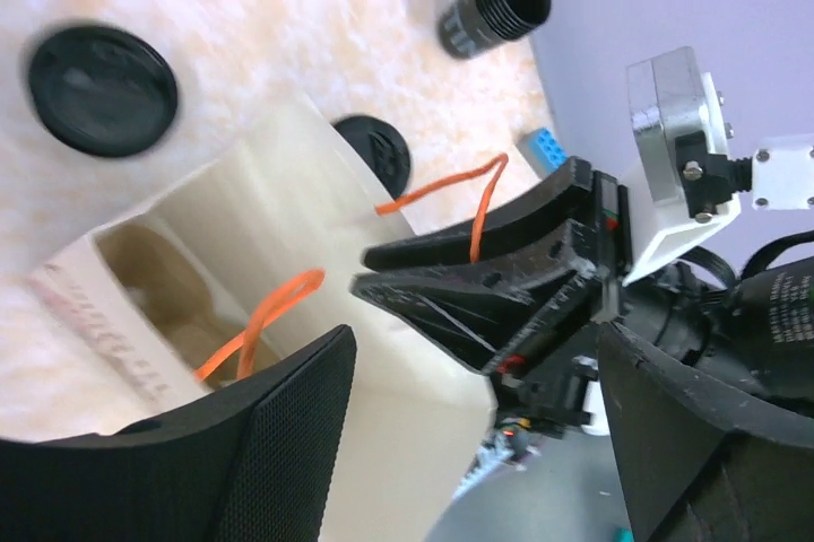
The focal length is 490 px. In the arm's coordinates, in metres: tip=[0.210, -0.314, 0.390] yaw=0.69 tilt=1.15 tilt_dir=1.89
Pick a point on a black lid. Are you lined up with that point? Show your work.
Black lid: at (103, 90)
Spot straight below the gripper: (221, 341)
Gap right in the image: about -0.099 m
Gap up in the image: about 0.185 m
Image right, in the arm's axes = (cos(yaw), sin(yaw)) = (cos(0.69), sin(0.69)) = (0.771, 0.637)
Image up, in the arm's axes = (-sin(yaw), cos(yaw)) = (-0.637, 0.771)
Move = gap right * image right + gap up * image up = -0.099 * (0.771, 0.637) + 0.185 * (-0.637, 0.771) = (-0.194, 0.080) m
New position = tip + move = (0.210, -0.314) + (-0.194, 0.080) = (0.016, -0.234) m
Distance to move = sqrt((-0.194)^2 + 0.080^2) = 0.210 m
Lined up (within 0.02 m)? 0.210 >= 0.02, so no
